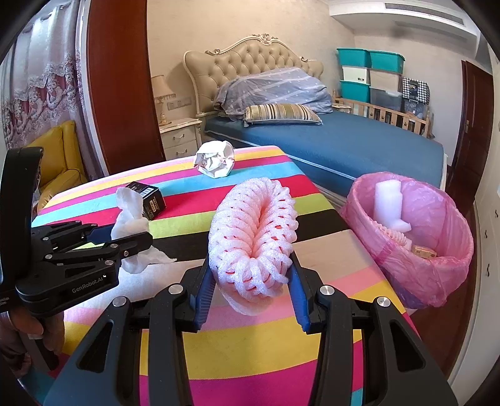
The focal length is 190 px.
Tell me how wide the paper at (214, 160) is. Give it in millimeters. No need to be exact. About 75 mm.
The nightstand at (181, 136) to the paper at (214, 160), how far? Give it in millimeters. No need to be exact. About 1405 mm.
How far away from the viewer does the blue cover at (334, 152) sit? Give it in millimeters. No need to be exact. About 795 mm.
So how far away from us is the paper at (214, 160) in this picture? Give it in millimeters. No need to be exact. About 350 mm.
